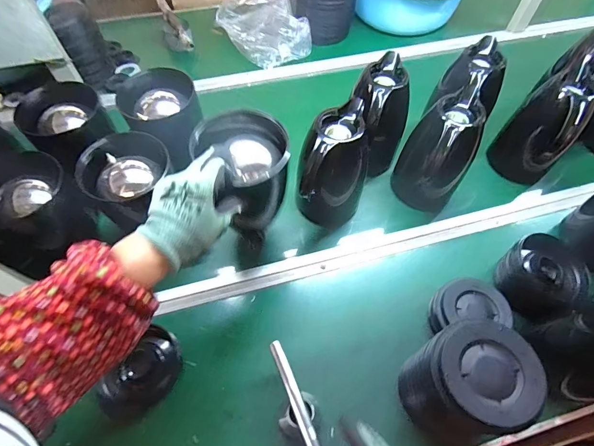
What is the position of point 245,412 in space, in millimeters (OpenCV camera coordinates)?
(-78, 285, 497)

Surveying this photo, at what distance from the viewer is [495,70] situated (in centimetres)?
64.4

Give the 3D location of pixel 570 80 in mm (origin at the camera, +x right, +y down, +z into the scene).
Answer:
(508, -262, 649)

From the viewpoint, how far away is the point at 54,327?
0.305 m

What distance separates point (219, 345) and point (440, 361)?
0.339 metres

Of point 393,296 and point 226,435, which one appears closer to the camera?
point 226,435

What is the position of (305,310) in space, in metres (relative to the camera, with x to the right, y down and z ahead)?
(0.015, 0.152, 0.579)

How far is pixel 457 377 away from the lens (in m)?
0.367

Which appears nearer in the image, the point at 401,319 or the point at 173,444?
the point at 173,444

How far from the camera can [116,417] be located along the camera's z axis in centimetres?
48.7

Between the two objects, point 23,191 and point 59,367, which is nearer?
point 59,367

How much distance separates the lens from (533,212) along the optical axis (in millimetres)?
702

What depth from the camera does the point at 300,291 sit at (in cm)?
59.8

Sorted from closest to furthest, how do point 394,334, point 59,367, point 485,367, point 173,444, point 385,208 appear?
point 59,367
point 485,367
point 173,444
point 394,334
point 385,208

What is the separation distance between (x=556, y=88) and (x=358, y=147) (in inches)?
15.50

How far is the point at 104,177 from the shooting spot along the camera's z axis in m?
0.521

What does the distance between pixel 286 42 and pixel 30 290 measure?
848 millimetres

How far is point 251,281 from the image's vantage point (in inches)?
24.25

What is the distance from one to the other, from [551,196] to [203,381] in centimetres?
77.3

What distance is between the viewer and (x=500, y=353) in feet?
1.248

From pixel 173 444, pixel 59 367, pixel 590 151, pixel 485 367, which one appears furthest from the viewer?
pixel 590 151

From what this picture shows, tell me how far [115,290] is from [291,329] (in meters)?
0.314

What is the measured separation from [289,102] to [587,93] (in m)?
0.650
